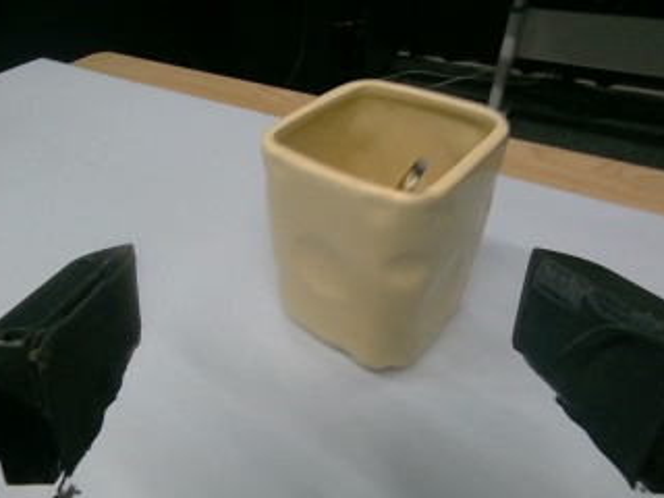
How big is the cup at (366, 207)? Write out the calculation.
True size ≈ 12.9 cm
Opposite edges: (330, 342), (400, 86)
Apparent size = √((400 − 330)² + (342 − 86)²) = 265 px
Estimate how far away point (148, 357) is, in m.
0.245
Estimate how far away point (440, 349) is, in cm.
23.5
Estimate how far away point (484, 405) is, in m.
0.211
